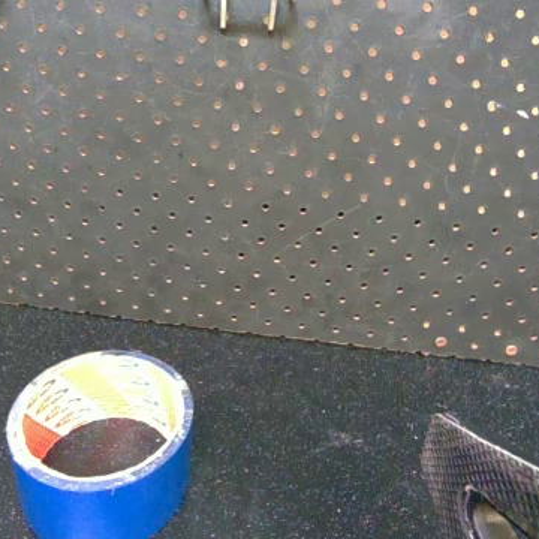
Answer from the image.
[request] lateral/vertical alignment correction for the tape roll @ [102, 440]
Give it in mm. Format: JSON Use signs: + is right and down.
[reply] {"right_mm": -60, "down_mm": 149}
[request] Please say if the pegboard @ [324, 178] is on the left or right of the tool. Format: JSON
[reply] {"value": "right"}
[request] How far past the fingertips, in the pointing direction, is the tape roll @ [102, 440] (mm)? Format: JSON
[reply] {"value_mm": 133}
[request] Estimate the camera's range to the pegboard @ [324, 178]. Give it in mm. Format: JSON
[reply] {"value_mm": 322}
